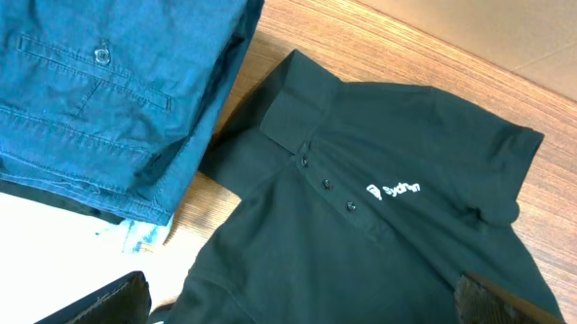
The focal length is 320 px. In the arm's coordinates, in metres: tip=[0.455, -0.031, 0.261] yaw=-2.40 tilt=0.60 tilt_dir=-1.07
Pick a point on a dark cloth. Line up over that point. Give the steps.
Dark cloth: at (32, 194)
Going straight down, the gripper lands at: (265, 233)
Error right in the image ≈ -0.228 m
Error up in the image ≈ 0.038 m
Image right, in the arm's axes = (cos(yaw), sin(yaw)) = (cos(-2.40), sin(-2.40)) = (-0.737, -0.675)
Image up, in the arm's axes = (-sin(yaw), cos(yaw)) = (0.675, -0.737)
Move = error right · image right + error up · image up = -0.228 · (-0.737, -0.675) + 0.038 · (0.675, -0.737) = (0.194, 0.126) m
Target = tip + move = (0.455, -0.031) + (0.194, 0.126) = (0.649, 0.095) m
Distance to move = √(0.194² + 0.126²) = 0.231 m
Lined up before the move (within 0.02 m)? 0.231 ≥ 0.02, so no
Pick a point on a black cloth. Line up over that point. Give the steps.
Black cloth: at (333, 262)
Going straight down, the gripper lands at: (265, 233)
Error right in the image ≈ 0.081 m
Error up in the image ≈ -0.033 m
Image right, in the arm's axes = (cos(yaw), sin(yaw)) = (cos(-2.40), sin(-2.40)) = (-0.737, -0.675)
Image up, in the arm's axes = (-sin(yaw), cos(yaw)) = (0.675, -0.737)
Move = error right · image right + error up · image up = 0.081 · (-0.737, -0.675) + (-0.033) · (0.675, -0.737) = (-0.082, -0.030) m
Target = tip + move = (0.455, -0.031) + (-0.082, -0.030) = (0.373, -0.061) m
Distance to move = √((-0.082)² + (-0.030)²) = 0.087 m
Lined up before the move (within 0.02 m)? 0.087 ≥ 0.02, so no
